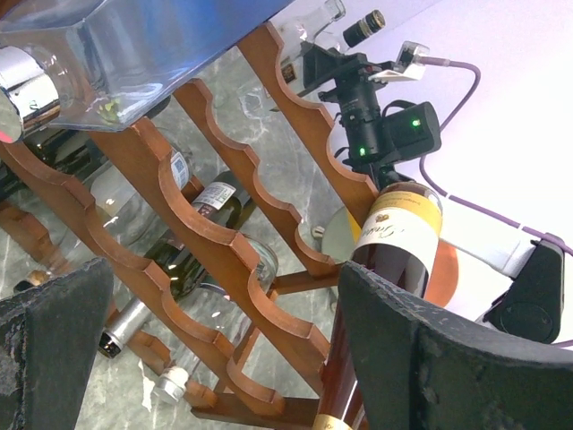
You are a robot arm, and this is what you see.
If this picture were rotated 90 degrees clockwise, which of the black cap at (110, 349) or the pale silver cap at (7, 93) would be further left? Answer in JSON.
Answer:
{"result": "the black cap"}
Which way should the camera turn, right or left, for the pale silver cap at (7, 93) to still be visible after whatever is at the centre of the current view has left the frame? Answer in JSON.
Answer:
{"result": "left"}
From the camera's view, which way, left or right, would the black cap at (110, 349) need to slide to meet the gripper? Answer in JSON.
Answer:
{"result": "right"}
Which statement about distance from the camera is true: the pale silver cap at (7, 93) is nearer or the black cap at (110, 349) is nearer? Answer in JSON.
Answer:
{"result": "the pale silver cap is nearer"}
